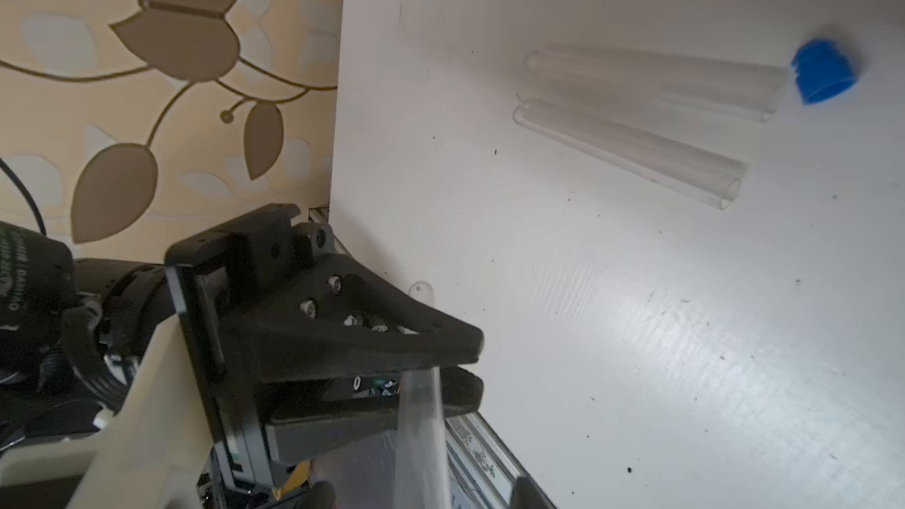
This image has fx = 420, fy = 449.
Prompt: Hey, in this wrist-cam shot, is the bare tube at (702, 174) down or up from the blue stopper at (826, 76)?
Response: down

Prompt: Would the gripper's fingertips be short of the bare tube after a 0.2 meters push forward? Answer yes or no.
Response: no

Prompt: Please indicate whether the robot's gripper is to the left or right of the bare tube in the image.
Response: left

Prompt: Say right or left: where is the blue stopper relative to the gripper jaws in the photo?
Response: right

